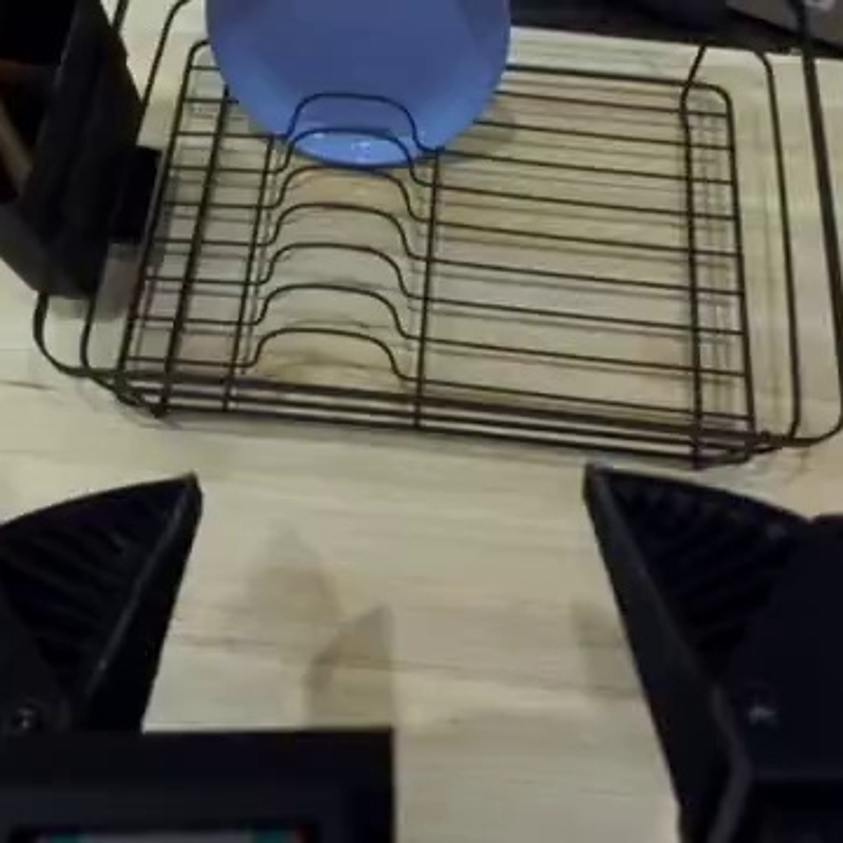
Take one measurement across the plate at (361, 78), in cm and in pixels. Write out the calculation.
Physical size ≈ 16.4 cm
Opposite edges: (228, 83), (497, 83)
Size in pixels = 497 - 228 = 269 px
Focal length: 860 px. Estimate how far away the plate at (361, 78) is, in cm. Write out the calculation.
Distance from the camera = focal length * physical size / size in pixels = 860 * 16.4 / 269 = 52.4 cm
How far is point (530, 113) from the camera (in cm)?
58.9
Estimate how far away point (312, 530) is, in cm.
48.0
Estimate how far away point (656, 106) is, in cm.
59.1
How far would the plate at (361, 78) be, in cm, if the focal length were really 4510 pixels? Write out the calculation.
Distance from the camera = focal length * physical size / size in pixels = 4510 * 16.4 / 269 = 275.0 cm
